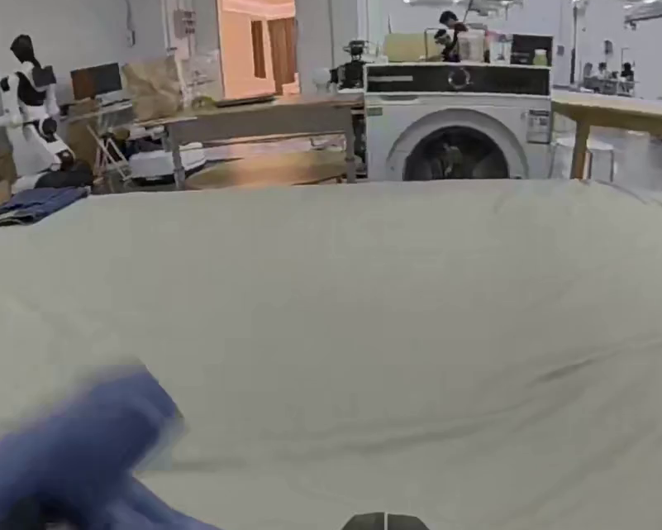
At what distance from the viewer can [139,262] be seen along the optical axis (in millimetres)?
739

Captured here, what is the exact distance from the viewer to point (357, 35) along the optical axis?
19.240ft

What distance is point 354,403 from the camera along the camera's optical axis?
1.256ft

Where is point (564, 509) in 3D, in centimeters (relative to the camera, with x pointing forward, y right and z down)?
(25.4, 15.2, 16.0)

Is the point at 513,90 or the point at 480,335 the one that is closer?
the point at 480,335

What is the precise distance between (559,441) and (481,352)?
0.133m

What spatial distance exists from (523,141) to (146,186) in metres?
3.559

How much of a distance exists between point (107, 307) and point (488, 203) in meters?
0.695

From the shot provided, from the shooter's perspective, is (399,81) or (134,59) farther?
(134,59)

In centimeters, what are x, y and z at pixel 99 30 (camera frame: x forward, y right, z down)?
(518.6, -301.3, -304.2)

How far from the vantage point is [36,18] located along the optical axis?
4272 millimetres

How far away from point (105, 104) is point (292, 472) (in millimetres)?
5546

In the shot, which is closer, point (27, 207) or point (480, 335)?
point (480, 335)

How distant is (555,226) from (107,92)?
5805 millimetres

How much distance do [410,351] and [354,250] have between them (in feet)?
0.927

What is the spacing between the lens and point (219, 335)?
1.657 ft

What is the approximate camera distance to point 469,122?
4.565ft

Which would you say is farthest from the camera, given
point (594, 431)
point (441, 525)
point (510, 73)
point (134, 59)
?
point (134, 59)

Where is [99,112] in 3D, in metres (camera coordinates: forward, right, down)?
(4.308, -2.358, -1.565)

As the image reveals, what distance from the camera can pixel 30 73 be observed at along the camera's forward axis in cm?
320.3

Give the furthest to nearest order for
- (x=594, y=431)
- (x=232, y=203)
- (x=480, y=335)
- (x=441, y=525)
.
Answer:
(x=232, y=203) → (x=480, y=335) → (x=594, y=431) → (x=441, y=525)

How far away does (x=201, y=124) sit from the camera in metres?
1.670

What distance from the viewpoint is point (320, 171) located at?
1896 millimetres
